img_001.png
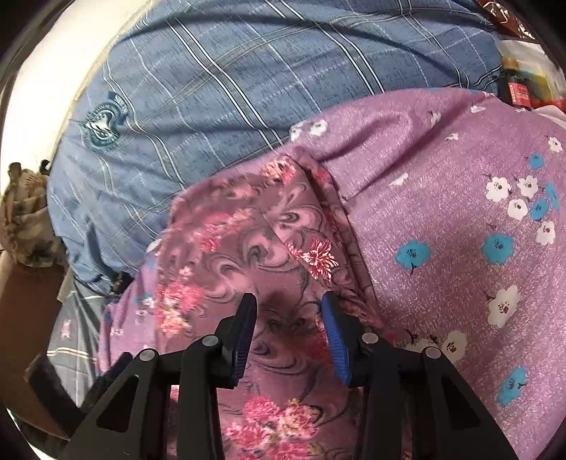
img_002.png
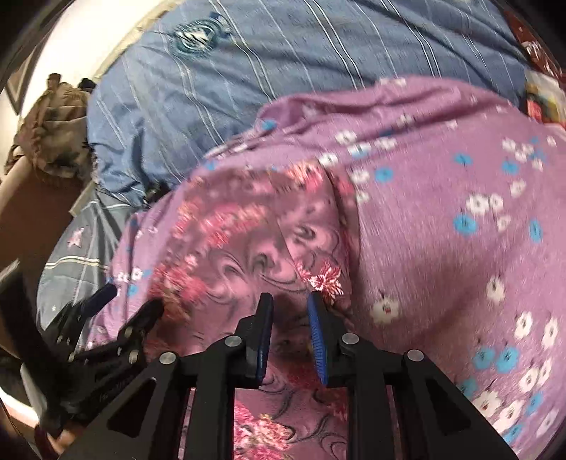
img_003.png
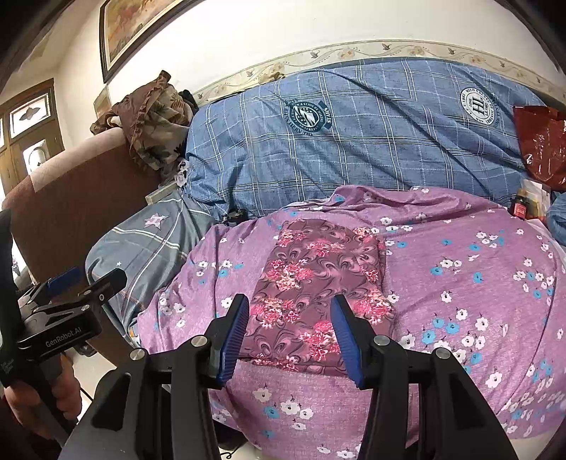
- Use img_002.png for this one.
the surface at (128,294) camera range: 28.3 centimetres
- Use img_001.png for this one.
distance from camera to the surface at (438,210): 13.8 centimetres
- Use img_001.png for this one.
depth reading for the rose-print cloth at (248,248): 15.7 centimetres
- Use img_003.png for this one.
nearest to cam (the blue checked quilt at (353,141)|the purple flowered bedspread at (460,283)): The purple flowered bedspread
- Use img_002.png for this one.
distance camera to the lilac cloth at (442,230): 15.2 centimetres
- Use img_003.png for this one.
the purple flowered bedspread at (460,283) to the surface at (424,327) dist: 11.4 centimetres
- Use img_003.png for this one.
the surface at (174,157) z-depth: 80.1 centimetres
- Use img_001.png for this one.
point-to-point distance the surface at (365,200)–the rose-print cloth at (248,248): 10.9 centimetres
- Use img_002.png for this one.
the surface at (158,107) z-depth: 35.3 centimetres
